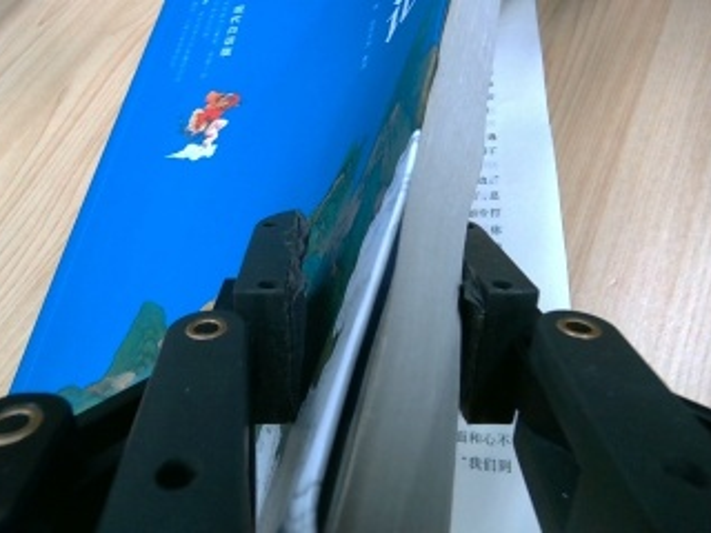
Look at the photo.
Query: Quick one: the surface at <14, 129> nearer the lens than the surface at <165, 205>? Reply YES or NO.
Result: NO
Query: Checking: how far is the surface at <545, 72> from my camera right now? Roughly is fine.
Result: 20 cm
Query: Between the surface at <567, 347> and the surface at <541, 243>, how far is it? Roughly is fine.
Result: 11 cm
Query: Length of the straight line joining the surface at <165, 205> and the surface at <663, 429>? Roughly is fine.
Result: 16 cm
